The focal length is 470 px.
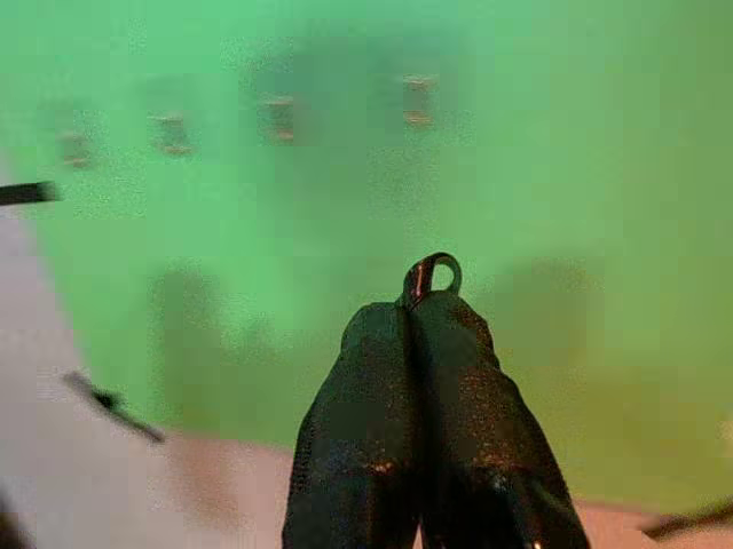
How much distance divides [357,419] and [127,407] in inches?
19.54

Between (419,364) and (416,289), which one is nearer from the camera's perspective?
(419,364)

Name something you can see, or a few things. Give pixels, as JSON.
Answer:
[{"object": "small dark metal key ring", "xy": [427, 273]}]

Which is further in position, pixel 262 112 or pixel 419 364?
pixel 262 112

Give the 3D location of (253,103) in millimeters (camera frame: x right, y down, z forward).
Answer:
(-72, -105, 295)

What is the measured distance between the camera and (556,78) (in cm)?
23.6

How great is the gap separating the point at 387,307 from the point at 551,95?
20.1 cm

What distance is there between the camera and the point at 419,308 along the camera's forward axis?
0.093 metres

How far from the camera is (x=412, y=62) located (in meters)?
0.254

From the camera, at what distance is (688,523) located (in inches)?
12.38

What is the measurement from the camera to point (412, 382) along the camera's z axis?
0.228ft

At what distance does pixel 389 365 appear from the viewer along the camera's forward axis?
69 mm

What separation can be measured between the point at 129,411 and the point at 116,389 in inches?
1.08

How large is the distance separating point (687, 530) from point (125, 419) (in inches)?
19.74

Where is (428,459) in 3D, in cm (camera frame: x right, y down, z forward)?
(0.8, 2.5, 6.2)

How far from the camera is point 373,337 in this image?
0.076 metres

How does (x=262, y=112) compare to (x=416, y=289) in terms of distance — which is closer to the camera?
(x=416, y=289)

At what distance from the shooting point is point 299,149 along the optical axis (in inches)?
11.68
